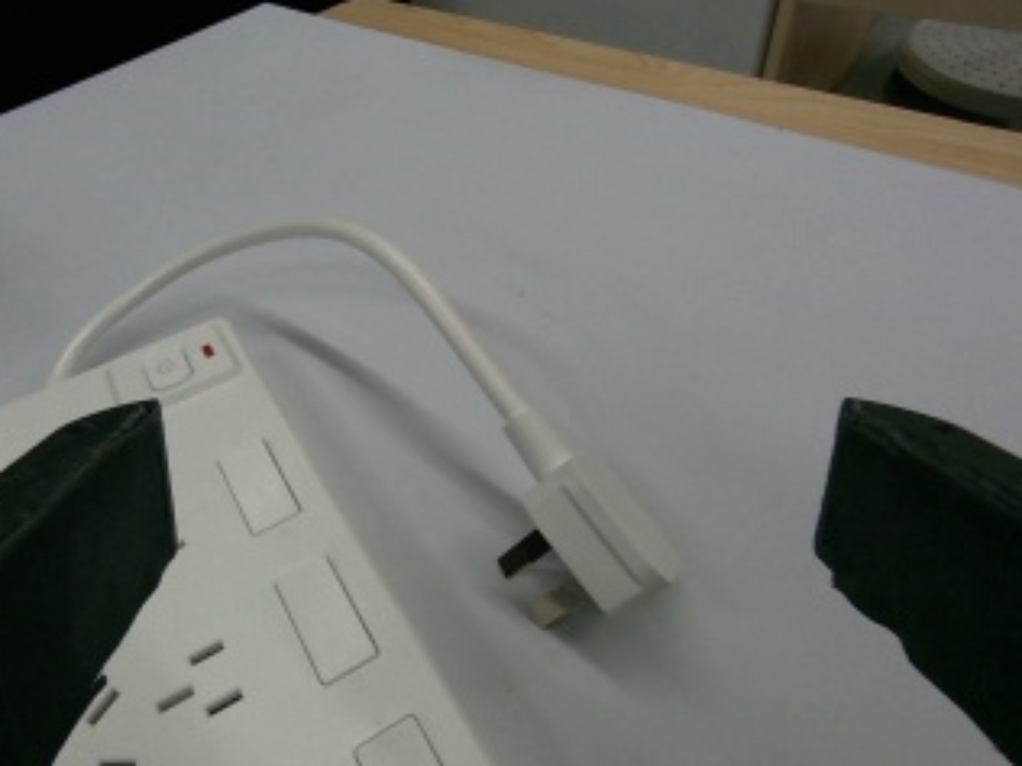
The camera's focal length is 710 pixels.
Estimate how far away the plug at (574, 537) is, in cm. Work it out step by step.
True size ~ 4.9 cm
Endpoints: (507, 428), (617, 607)
Size in pixels = sqrt((617 - 507)**2 + (607 - 428)**2) = 210 px
Depth = focal length * true size / size in pixels = 710 * 4.9 / 210 = 16.6 cm
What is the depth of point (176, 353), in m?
0.222
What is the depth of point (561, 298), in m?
0.266
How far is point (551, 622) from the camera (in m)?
0.176
